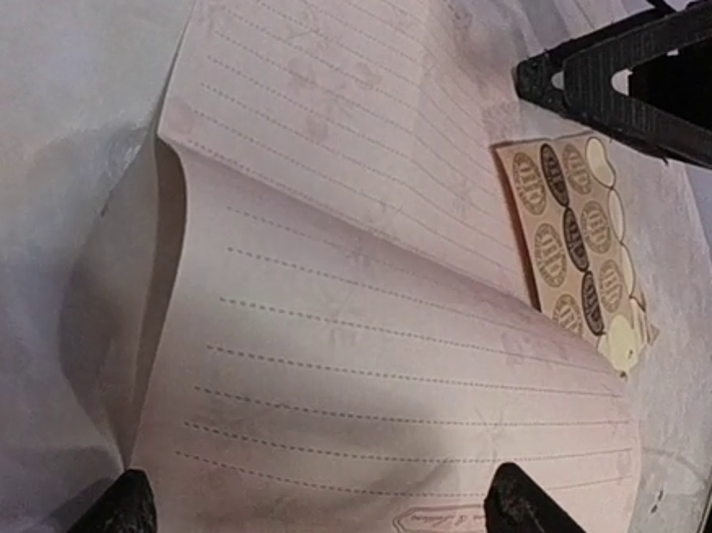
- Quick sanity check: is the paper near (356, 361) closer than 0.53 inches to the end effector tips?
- No.
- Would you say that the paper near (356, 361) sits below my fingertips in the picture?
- No.
